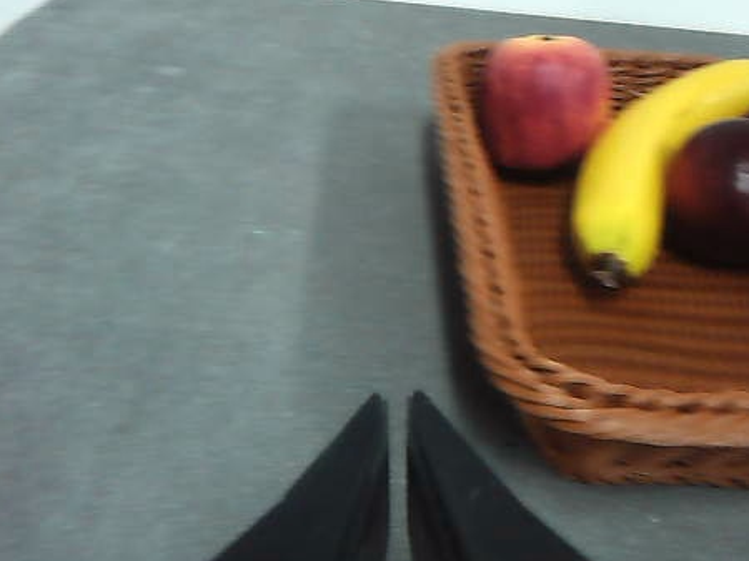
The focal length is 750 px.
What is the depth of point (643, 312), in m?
0.324
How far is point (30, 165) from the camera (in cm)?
39.6
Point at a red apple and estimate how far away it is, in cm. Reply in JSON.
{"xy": [543, 109], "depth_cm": 37.4}
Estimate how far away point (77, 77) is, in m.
0.496
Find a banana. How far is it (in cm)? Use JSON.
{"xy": [616, 207], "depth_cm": 32.4}
